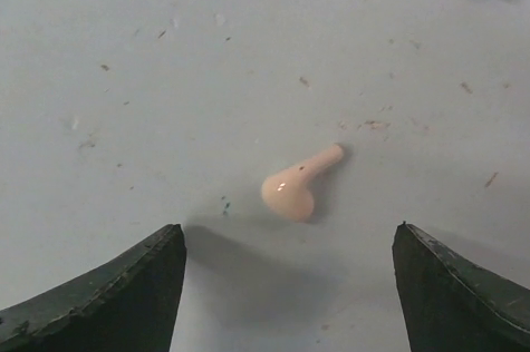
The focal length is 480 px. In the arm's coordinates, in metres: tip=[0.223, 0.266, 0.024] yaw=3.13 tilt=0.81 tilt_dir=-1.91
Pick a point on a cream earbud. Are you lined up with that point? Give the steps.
Cream earbud: pixel (287, 196)
Spot straight below the gripper: (275, 225)
Offset right in the image ≈ 0.004 m
Offset up in the image ≈ 0.010 m
Image right, in the arm's axes = (cos(yaw), sin(yaw)) = (cos(3.13), sin(3.13)) = (-1.000, 0.012)
Image up, in the arm's axes = (-sin(yaw), cos(yaw)) = (-0.012, -1.000)
Move = offset right × image right + offset up × image up = 0.004 × (-1.000, 0.012) + 0.010 × (-0.012, -1.000) = (-0.004, -0.010) m
Target = tip + move = (0.223, 0.266) + (-0.004, -0.010) = (0.219, 0.256) m
Distance to move = √((-0.004)² + (-0.010)²) = 0.011 m
Lined up (within 0.02 m)? 0.011 < 0.02, so yes
